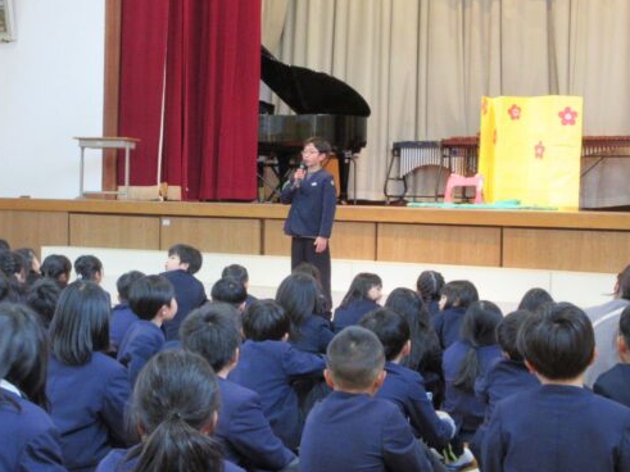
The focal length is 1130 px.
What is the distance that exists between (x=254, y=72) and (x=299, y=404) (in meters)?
7.13

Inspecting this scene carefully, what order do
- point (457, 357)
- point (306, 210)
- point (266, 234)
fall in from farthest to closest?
point (266, 234) → point (306, 210) → point (457, 357)

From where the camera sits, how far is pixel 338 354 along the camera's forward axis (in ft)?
9.85

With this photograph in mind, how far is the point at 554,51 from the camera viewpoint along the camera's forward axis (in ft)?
39.7

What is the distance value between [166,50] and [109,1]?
683 mm

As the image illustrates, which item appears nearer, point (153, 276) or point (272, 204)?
point (153, 276)

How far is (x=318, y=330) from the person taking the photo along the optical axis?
13.9ft

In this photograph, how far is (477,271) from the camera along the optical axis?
815cm

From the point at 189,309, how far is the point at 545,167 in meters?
5.24

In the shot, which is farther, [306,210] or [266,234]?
[266,234]

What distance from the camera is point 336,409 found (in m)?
3.07

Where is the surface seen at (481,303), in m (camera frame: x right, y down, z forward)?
(0.61, 0.25, 4.18)

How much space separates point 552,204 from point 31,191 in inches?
192

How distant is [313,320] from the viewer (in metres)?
4.26

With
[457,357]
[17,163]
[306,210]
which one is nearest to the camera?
[457,357]

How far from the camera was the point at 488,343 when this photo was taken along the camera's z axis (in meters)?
4.16

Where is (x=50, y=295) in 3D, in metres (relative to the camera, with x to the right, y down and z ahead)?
(-0.98, 0.22, 4.16)

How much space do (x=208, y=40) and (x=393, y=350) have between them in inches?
301

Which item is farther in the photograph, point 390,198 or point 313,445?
point 390,198

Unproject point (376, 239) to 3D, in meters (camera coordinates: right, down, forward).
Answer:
(0.48, 0.03, 8.89)

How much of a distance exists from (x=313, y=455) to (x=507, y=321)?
0.92 metres

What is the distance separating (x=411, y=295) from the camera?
4364mm

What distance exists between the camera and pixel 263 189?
12277 millimetres
